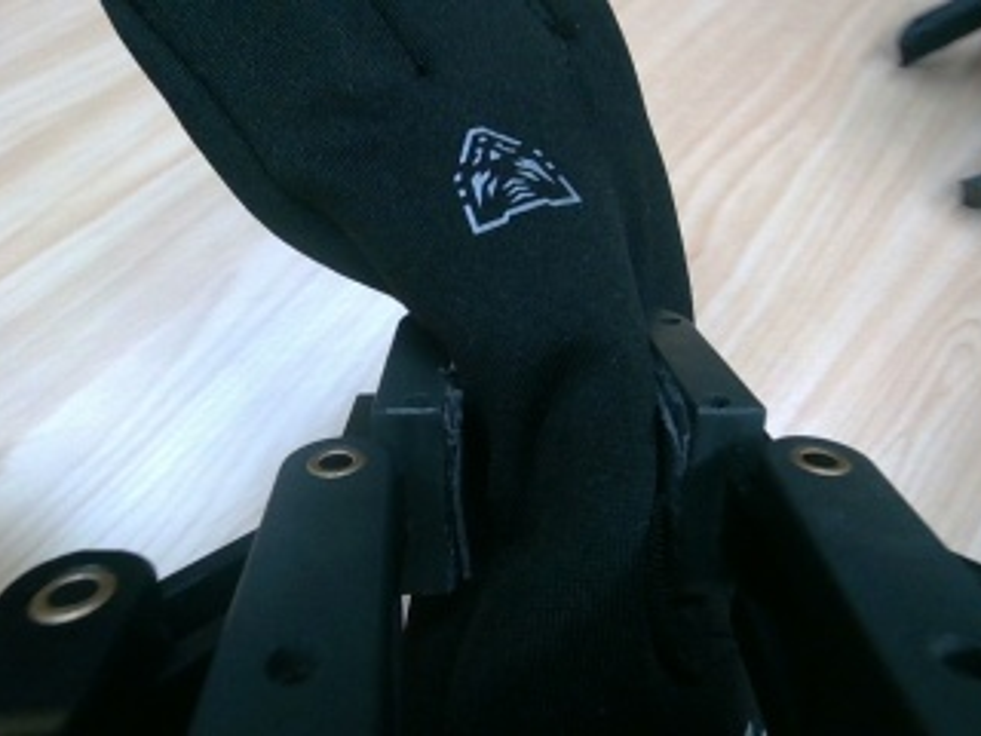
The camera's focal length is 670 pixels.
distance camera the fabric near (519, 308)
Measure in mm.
91 mm

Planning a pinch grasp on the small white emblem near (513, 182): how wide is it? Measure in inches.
0.6 in

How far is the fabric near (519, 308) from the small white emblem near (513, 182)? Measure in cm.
1.8 cm

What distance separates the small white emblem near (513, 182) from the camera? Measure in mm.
94 mm

